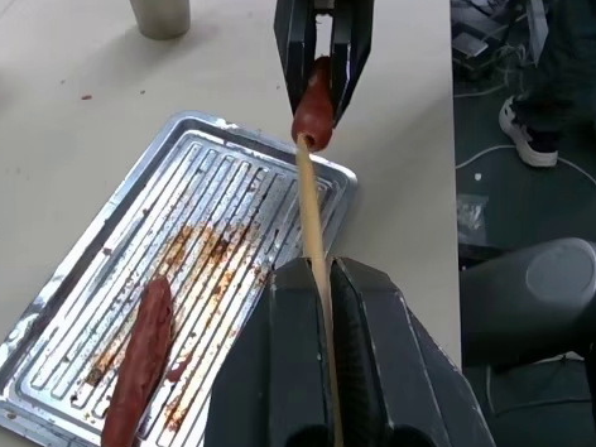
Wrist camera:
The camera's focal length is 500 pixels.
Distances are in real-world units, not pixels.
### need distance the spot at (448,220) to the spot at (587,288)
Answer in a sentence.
In the real scene, the spot at (448,220) and the spot at (587,288) are separated by 19 cm, point to point.

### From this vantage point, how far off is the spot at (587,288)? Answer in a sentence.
In camera coordinates, the spot at (587,288) has a depth of 42 cm.

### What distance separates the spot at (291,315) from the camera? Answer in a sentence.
In camera coordinates, the spot at (291,315) has a depth of 7 cm.

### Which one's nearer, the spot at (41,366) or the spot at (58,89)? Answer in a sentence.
Of the spot at (41,366) and the spot at (58,89), nearest the camera position is the spot at (41,366).

